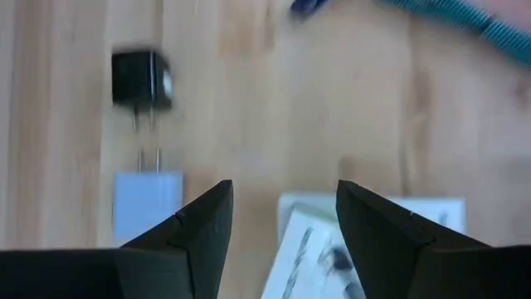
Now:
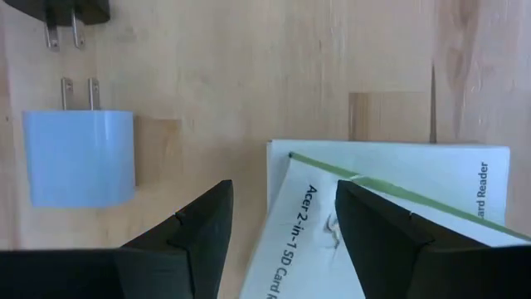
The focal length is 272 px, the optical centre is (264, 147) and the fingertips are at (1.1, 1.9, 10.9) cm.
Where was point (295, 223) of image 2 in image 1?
[296, 257]
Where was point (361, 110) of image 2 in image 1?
[347, 172]
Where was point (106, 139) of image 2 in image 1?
[167, 194]
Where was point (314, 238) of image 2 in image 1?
[311, 267]
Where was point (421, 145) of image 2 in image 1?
[395, 198]
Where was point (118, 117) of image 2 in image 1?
[174, 177]
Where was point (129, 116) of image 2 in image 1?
[180, 176]
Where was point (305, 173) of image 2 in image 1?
[305, 217]
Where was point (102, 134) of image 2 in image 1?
[165, 191]
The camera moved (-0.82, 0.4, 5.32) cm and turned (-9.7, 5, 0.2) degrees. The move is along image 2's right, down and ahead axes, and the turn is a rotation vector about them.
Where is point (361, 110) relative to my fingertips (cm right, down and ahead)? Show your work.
Same point in image 1: (347, 172)
Lens distortion: small
Without the rotation = (347, 172) rotated by (9.7, -5, -0.2) degrees = (322, 126)
Disparity in x = 322 − 361 = -39 px
Pixels from centre = 322 − 264 = 58 px
Depth = (focal length × move right − pixels from centre × move ahead) / disparity = (272 × (-0.82) − 58 × 5.32) / (-39) = (-223.04 − 308.56) / (-39) = -531.6 / (-39) = 13.6 cm
Right of the camera = (x − centre x) × depth / focal length = (361 − 264) × 13.6 / 272 = 4.9 cm
Down from the camera = (y − centre y) × depth / focal length = (110 − 147) × 13.6 / 272 = -1.8 cm
From the fingertips = (right, down, depth) − fingertips = (4.9, -1.8, 13.6) − (1.1, 1.9, 10.9) = (3.8, -3.7, 2.7) cm
Between the fingers? no
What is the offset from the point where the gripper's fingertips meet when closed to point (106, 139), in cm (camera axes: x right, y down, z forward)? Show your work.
Same point in image 1: (167, 194)
Lens distortion: small
Without the rotation = (167, 194) rotated by (9.7, -5, -0.2) degrees = (141, 149)
Disparity in x = 141 − 106 = 35 px
Pixels from centre = 141 − 264 = -123 px
Depth = (focal length × move right − pixels from centre × move ahead) / disparity = (272 × (-0.82) − (-123) × 5.32) / 35 = (-223.04 − (-654.36)) / 35 = 431.32 / 35 = 12.3 cm
Right of the camera = (x − centre x) × depth / focal length = (106 − 264) × 12.3 / 272 = -7.1 cm
Down from the camera = (y − centre y) × depth / focal length = (139 − 147) × 12.3 / 272 = -0.4 cm
From the fingertips = (right, down, depth) − fingertips = (-7.1, -0.4, 12.3) − (1.1, 1.9, 10.9) = (-8.2, -2.3, 1.4) cm
Between the fingers? no
